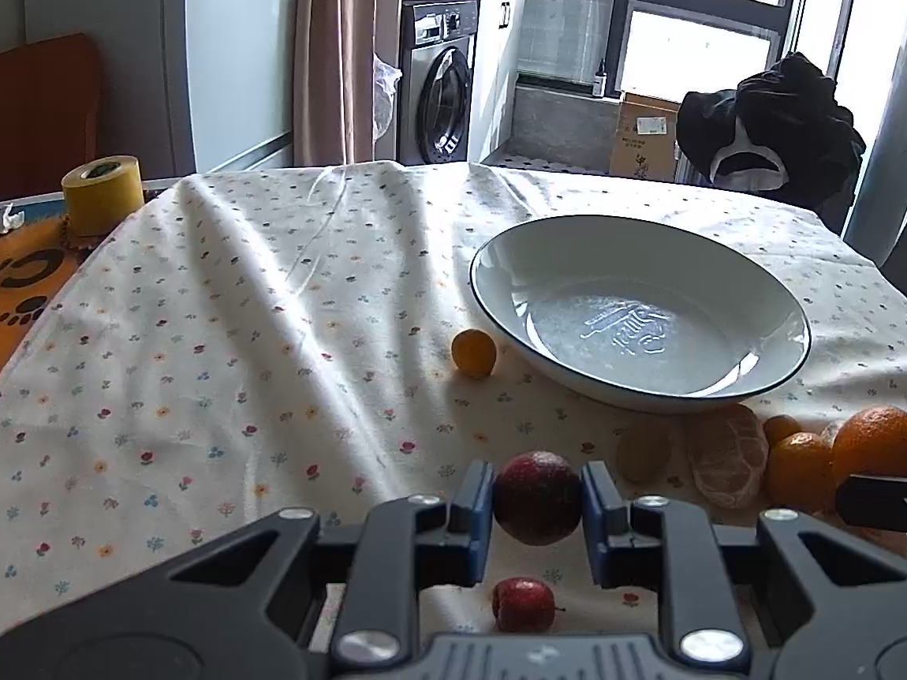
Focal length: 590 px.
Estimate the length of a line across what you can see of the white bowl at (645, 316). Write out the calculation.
Physical size ≈ 20.0 cm
Opposite edges: (470, 279), (807, 351)
Apparent size = √((807 - 470)² + (351 - 279)²) = 345 px
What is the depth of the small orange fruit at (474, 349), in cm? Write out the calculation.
Physical size ≈ 2.7 cm
Opposite edges: (474, 329), (474, 378)
Apparent size = 378 - 329 = 49 px
Distance = focal length × physical size / apparent size = 590 × 2.7 / 49 = 32.5 cm
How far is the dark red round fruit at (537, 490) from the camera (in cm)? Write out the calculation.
Physical size ≈ 2.3 cm
Opposite edges: (537, 451), (537, 545)
Apparent size = 545 - 451 = 94 px
Distance = focal length × physical size / apparent size = 590 × 2.3 / 94 = 14.4 cm
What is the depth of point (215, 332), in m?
0.32
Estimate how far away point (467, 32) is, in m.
1.96
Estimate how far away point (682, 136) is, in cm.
129.8
